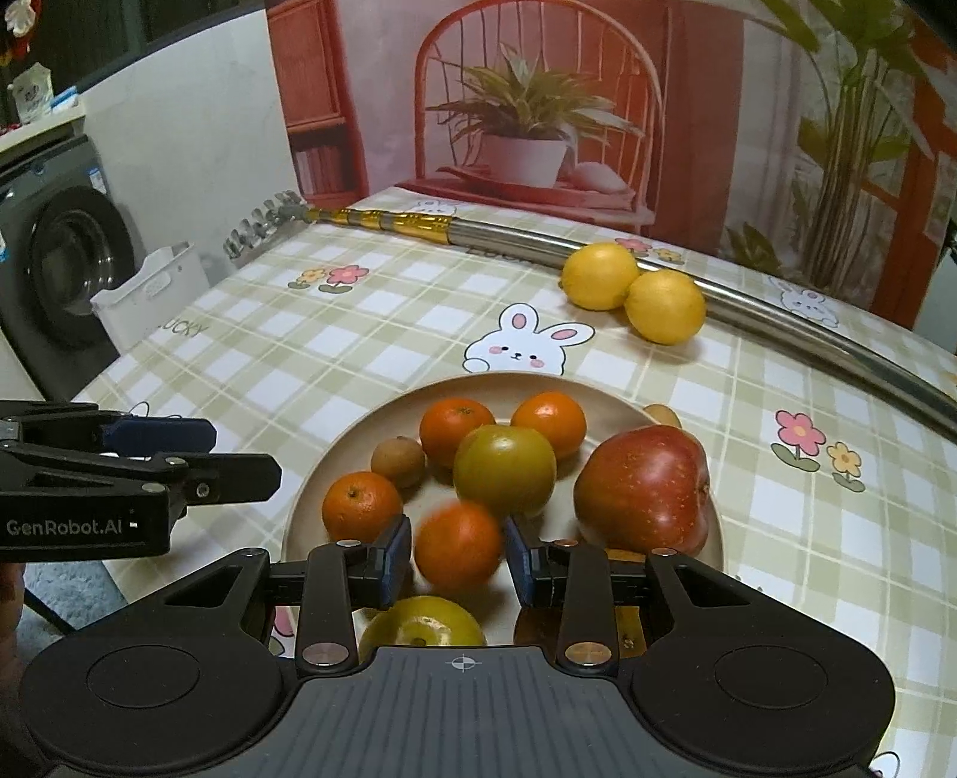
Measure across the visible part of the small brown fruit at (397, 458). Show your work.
Real span ≈ 2.9 cm
Edge pixels: (380, 443), (423, 481)
Span in pixels = √((423 - 380)² + (481 - 443)²) = 57 px
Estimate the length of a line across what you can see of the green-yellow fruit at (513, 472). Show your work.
Real span ≈ 4.5 cm
Edge pixels: (454, 464), (556, 478)
Span in pixels = √((556 - 454)² + (478 - 464)²) = 103 px
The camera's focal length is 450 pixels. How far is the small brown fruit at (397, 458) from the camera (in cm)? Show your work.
Depth = focal length · real span / span in pixels = 450 · 2.9 / 57 = 22.9 cm
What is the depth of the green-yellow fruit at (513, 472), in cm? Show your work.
Depth = focal length · real span / span in pixels = 450 · 4.5 / 103 = 19.7 cm
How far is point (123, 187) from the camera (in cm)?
101.0
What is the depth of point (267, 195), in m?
1.15
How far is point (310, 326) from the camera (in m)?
0.36
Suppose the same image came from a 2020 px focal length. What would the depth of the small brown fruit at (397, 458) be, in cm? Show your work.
Depth = focal length · real span / span in pixels = 2020 · 2.9 / 57 = 102.8 cm
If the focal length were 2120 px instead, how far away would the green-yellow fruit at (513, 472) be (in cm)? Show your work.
Depth = focal length · real span / span in pixels = 2120 · 4.5 / 103 = 92.6 cm
